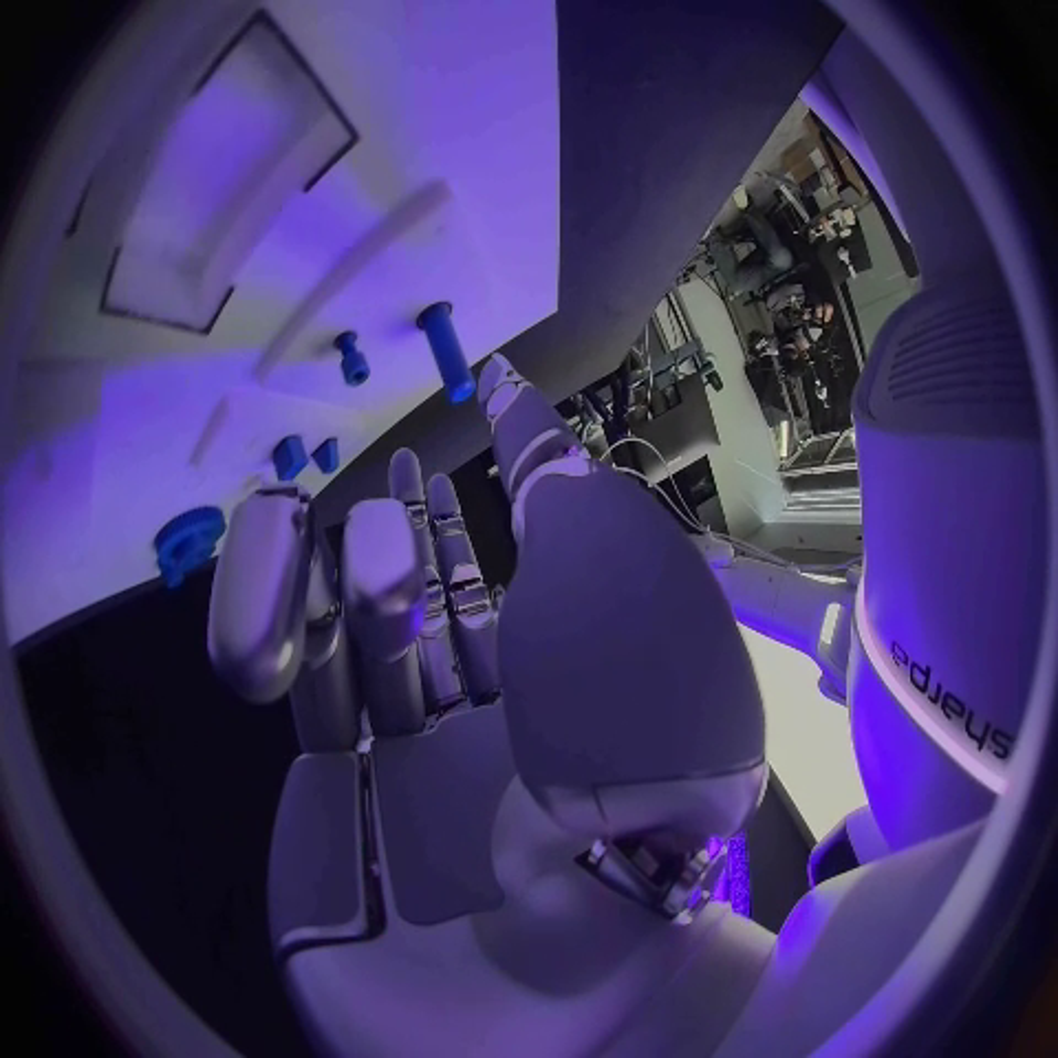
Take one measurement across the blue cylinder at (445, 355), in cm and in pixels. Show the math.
True size ≈ 4.7 cm
Edges: (431, 307), (460, 401)
Size in pixels = √((460 − 431)² + (401 − 307)²) = 98 px
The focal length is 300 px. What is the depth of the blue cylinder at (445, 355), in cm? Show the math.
Distance from the camera = focal length × true size / size in pixels = 300 × 4.7 / 98 = 14.4 cm
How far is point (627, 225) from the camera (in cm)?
16.0
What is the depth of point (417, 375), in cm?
20.4
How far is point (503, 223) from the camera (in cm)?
11.6
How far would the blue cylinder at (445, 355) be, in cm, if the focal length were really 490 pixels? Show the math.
Distance from the camera = focal length × true size / size in pixels = 490 × 4.7 / 98 = 23.5 cm
